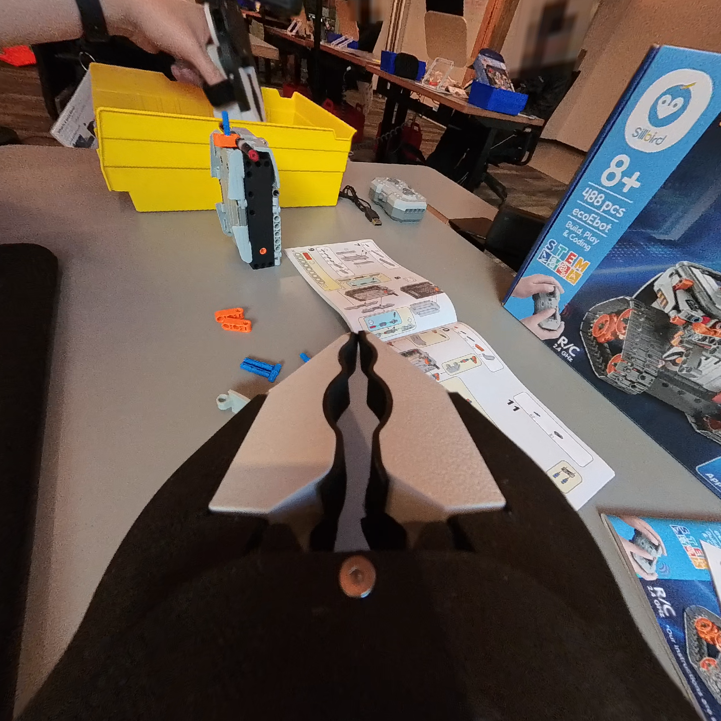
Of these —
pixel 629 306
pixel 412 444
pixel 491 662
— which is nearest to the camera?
pixel 491 662

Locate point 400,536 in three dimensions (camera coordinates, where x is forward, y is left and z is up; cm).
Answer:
(17.8, -2.3, -10.2)

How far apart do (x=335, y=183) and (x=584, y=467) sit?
1.499ft

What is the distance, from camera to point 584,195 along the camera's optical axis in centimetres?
26.7

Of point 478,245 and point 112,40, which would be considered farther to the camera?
point 112,40

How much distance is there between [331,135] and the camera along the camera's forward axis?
0.400 meters

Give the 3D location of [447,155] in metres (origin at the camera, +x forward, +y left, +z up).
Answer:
(2.650, -0.750, 1.764)

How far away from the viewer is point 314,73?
8.999 ft

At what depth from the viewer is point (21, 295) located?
0.748 ft

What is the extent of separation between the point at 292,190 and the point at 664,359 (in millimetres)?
453

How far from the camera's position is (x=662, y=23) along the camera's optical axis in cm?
461.1

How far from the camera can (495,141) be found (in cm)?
239.8

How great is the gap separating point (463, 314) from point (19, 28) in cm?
50.8

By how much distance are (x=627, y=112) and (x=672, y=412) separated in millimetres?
234

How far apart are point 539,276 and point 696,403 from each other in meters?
0.165

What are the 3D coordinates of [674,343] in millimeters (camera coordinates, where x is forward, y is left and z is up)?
(236, -242, 14)

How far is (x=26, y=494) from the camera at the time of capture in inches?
6.13

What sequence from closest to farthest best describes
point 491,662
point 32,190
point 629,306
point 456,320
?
point 491,662 < point 629,306 < point 456,320 < point 32,190

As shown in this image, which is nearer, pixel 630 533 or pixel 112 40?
pixel 630 533

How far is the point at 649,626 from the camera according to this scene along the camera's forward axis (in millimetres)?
171

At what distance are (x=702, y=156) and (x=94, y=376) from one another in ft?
1.424

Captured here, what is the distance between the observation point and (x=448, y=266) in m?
0.418

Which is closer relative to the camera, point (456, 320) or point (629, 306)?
point (629, 306)
